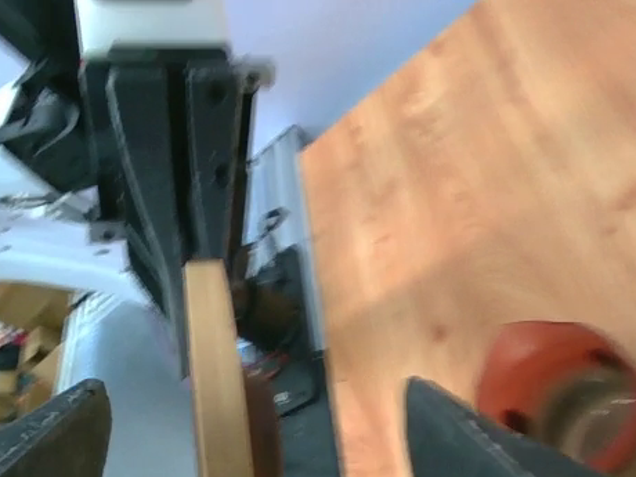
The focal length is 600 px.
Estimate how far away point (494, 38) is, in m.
0.57
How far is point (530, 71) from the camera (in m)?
0.52
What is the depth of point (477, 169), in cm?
52.2
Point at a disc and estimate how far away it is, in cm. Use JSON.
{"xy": [217, 368], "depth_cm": 15.1}
